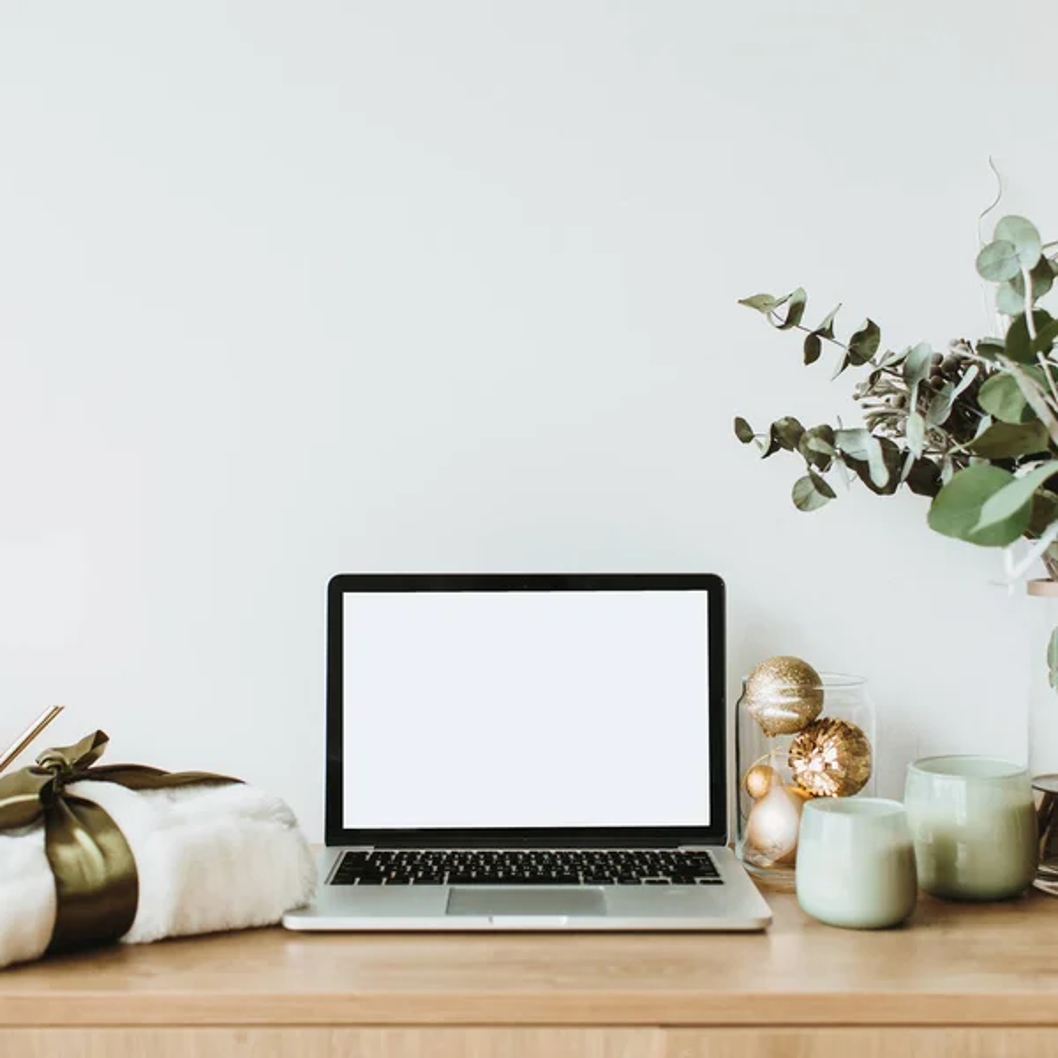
Query: Give the depth of the glass vase near (799, 773) relative to the camera. I need it in feet. No need to be exact.
Result: 4 ft
Query: What depth would a depth sensor at the camera report for the sage green candle holder near (972, 826)? I need it in feet. No need to be exact.
Result: 4 ft
Query: Let me know the depth of the laptop keyboard. I need it in feet. No need to be exact.
Result: 4 ft
Query: Give the depth of the textured gold bauble near (783, 695) relative to the camera. I need it in feet. No need to be exact.
Result: 4 ft
Query: distance camera the laptop
I need it in feet. No need to be exact.
Result: 5 ft
